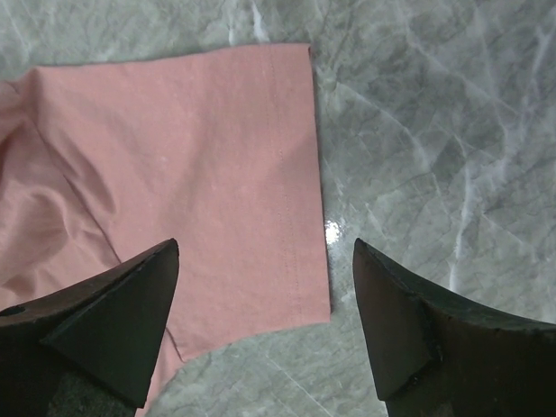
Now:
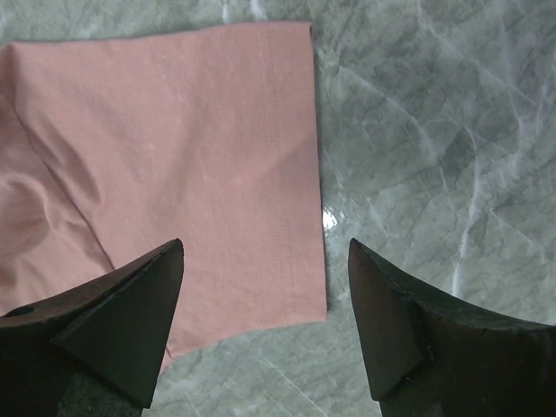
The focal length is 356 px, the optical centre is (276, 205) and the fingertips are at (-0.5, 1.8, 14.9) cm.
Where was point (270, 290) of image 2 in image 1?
[276, 293]
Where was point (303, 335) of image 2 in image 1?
[308, 337]
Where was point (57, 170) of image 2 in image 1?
[75, 183]
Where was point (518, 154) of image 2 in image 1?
[505, 160]
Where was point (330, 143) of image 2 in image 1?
[329, 153]
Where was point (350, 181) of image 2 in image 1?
[349, 188]
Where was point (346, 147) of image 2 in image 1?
[344, 156]
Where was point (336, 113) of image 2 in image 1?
[334, 125]
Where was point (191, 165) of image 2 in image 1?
[201, 176]
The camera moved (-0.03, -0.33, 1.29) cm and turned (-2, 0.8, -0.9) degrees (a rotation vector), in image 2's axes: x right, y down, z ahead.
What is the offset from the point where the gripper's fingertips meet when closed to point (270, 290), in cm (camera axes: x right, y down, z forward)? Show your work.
In image 1: (276, 293)
Lens distortion: small
Corrected for the turn = (276, 293) rotated by (2, -0.8, 0.9) degrees = (270, 280)
Disparity in y = 280 - 290 = -10 px
Pixels from centre = 280 - 205 = 75 px
Depth = (focal length × move down - pixels from centre × move ahead) / disparity = (356 × (-0.33) - 75 × 1.29) / (-10) = (-117.48 - 96.75) / (-10) = -214.23 / (-10) = 21.4 cm
Right of the camera = (x - centre x) × depth / focal length = (270 - 276) × 21.4 / 356 = -0.4 cm
Down from the camera = (y - centre y) × depth / focal length = (290 - 205) × 21.4 / 356 = 5.1 cm
Offset = (right, down, depth) - fingertips = (-0.4, 5.1, 21.4) - (-0.5, 1.8, 14.9) = (0.1, 3.3, 6.5) cm
Between the fingers? no
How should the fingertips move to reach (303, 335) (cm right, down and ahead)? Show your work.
In image 1: (308, 337)
Lens distortion: small
Corrected for the turn = (308, 337) rotated by (2, -0.8, 0.9) degrees = (301, 323)
Disparity in y = 323 - 335 = -12 px
Pixels from centre = 323 - 205 = 118 px
Depth = (focal length × move down - pixels from centre × move ahead) / disparity = (356 × (-0.33) - 118 × 1.29) / (-12) = (-117.48 - 152.22) / (-12) = -269.7 / (-12) = 22.5 cm
Right of the camera = (x - centre x) × depth / focal length = (303 - 276) × 22.5 / 356 = 1.7 cm
Down from the camera = (y - centre y) × depth / focal length = (335 - 205) × 22.5 / 356 = 8.2 cm
Offset = (right, down, depth) - fingertips = (1.7, 8.2, 22.5) - (-0.5, 1.8, 14.9) = (2.2, 6.4, 7.6) cm
Between the fingers? no
